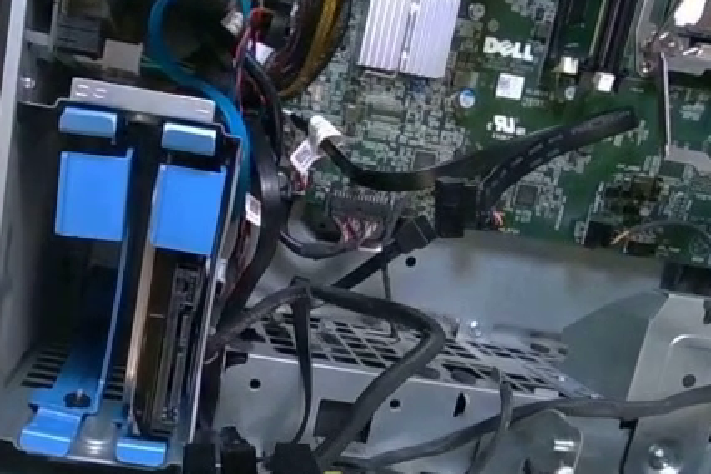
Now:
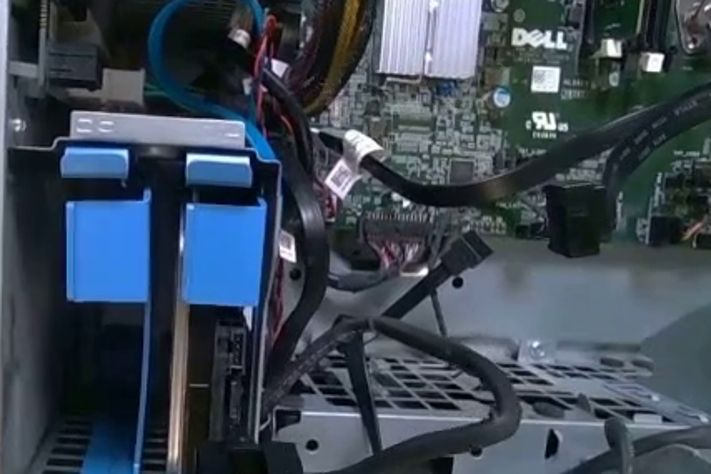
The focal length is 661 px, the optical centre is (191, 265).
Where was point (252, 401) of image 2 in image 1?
[200, 334]
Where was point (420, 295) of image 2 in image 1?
[372, 268]
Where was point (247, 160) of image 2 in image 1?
[213, 133]
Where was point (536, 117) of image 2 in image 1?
[497, 120]
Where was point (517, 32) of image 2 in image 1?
[489, 40]
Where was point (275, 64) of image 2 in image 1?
[260, 48]
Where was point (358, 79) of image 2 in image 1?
[340, 68]
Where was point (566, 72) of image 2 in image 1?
[529, 82]
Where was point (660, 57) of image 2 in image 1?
[611, 78]
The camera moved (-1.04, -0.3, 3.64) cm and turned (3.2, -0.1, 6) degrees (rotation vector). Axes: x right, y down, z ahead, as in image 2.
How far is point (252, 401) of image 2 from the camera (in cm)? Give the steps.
Same point in image 1: (200, 334)
Lens distortion: small
Without the rotation = (200, 334) rotated by (-3.2, 0.1, -6) degrees = (210, 370)
Parallax in x = 210 - 252 = -42 px
Pixels from centre = 210 - 191 = 19 px
Depth = (focal length × move right - pixels from centre × move ahead) / parallax = (661 × (-1.04) - 19 × 3.64) / (-42) = (-687.44 - 69.16) / (-42) = -756.6 / (-42) = 18.0 cm
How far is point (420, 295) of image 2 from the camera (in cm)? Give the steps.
Same point in image 1: (372, 268)
Lens distortion: small
Without the rotation = (372, 268) rotated by (-3.2, 0.1, -6) degrees = (375, 286)
Parallax in x = 375 - 420 = -45 px
Pixels from centre = 375 - 191 = 184 px
Depth = (focal length × move right - pixels from centre × move ahead) / parallax = (661 × (-1.04) - 184 × 3.64) / (-45) = (-687.44 - 669.76) / (-45) = -1357.2 / (-45) = 30.2 cm
